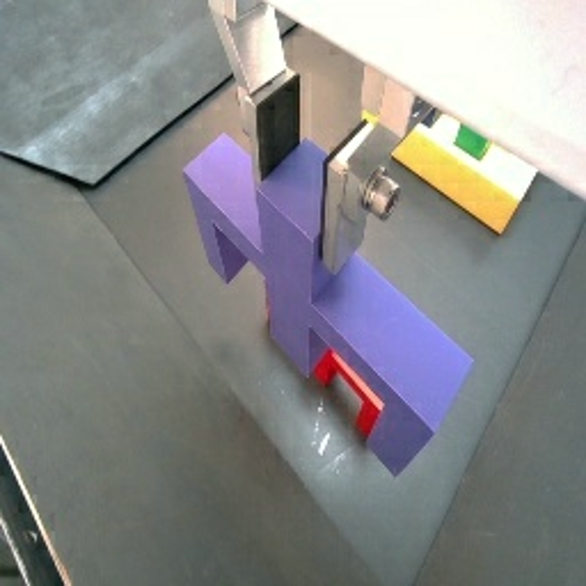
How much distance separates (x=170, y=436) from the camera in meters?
0.31

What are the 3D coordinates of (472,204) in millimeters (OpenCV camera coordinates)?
(251, -89, 479)

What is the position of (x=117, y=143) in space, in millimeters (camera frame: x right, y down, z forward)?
(-259, -173, 545)

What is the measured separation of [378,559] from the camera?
0.33m

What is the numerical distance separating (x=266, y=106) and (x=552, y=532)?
12.77 inches

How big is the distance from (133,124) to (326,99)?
1.026ft

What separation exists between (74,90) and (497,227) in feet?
2.00

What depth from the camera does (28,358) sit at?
0.938 ft

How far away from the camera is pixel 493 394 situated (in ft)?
1.29

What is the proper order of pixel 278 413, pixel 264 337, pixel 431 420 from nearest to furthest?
pixel 431 420, pixel 278 413, pixel 264 337

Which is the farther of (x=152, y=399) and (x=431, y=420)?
(x=152, y=399)

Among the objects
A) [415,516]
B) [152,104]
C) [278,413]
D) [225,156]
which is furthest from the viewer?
[152,104]

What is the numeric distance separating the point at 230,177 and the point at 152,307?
10.71 inches

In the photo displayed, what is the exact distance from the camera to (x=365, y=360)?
14.3cm

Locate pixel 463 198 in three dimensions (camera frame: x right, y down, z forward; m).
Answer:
(0.241, -0.097, 0.484)

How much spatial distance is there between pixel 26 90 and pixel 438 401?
597 mm

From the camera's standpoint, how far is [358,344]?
146 millimetres

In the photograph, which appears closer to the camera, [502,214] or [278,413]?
[278,413]

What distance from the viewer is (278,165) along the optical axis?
0.476ft

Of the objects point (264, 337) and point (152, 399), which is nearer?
point (152, 399)

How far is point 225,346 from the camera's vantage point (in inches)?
16.78

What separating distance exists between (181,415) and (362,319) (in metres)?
0.23

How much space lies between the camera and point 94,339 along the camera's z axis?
338 mm
